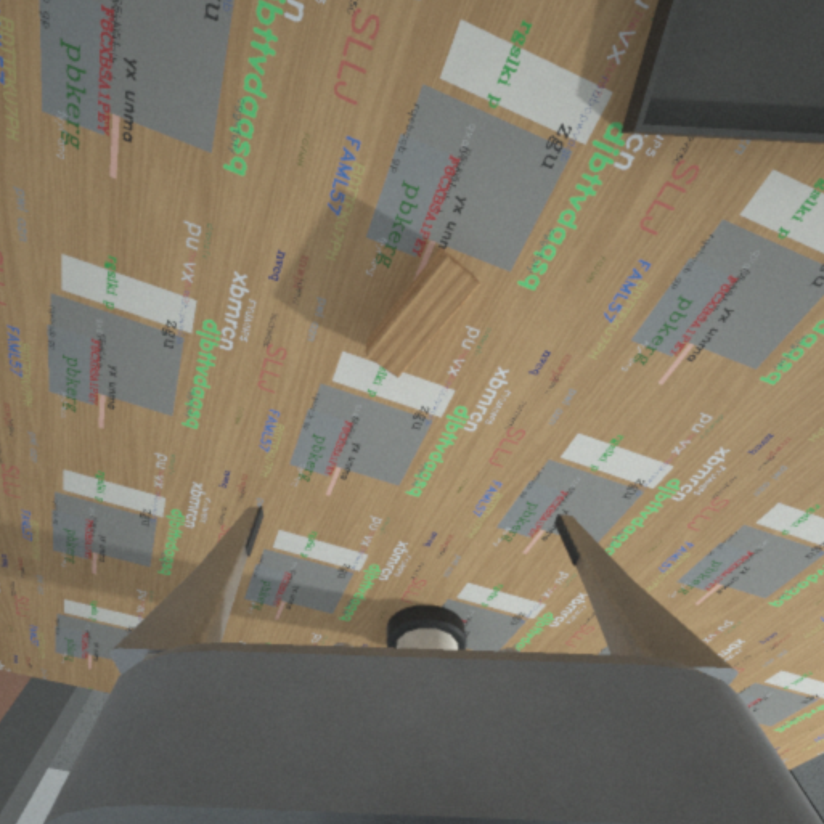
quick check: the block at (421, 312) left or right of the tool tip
right

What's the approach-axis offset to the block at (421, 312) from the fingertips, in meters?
0.149 m

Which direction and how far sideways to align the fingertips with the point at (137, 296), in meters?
0.189 m to the left

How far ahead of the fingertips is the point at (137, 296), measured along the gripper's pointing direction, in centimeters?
18.3 cm

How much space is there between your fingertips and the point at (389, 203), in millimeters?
201 mm

